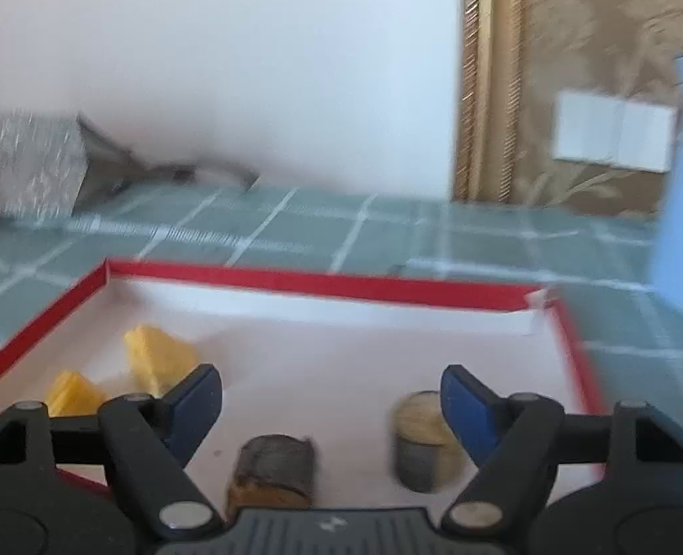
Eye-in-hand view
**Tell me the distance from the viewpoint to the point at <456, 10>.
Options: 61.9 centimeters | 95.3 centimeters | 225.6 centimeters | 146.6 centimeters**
61.9 centimeters

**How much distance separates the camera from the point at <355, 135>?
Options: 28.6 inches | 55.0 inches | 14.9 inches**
28.6 inches

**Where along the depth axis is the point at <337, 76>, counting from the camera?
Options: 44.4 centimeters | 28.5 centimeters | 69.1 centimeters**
69.1 centimeters

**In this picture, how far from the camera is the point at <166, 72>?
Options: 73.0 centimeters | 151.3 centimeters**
73.0 centimeters

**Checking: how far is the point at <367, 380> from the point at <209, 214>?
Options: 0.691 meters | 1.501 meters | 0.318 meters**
0.318 meters

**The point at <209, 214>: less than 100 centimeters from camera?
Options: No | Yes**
Yes

